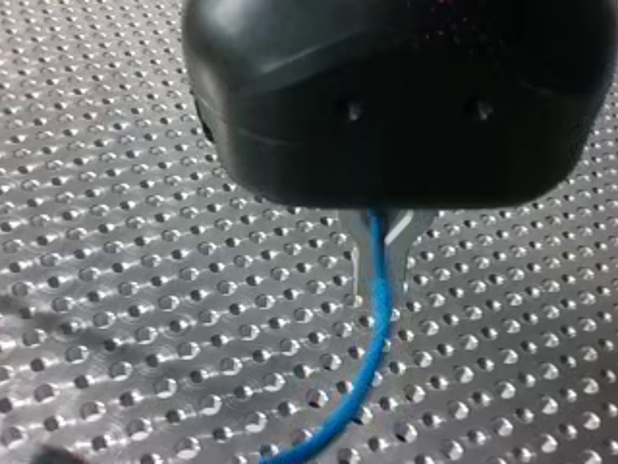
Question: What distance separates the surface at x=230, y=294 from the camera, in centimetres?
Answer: It's about 28.7 centimetres away.

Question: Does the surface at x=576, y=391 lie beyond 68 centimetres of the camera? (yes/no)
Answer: No

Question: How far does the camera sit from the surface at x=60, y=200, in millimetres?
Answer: Somewhere near 323 millimetres.

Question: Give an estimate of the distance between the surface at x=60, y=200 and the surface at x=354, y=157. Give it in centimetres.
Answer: It comes to 27.5 centimetres.

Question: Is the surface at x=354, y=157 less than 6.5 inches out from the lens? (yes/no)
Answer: Yes

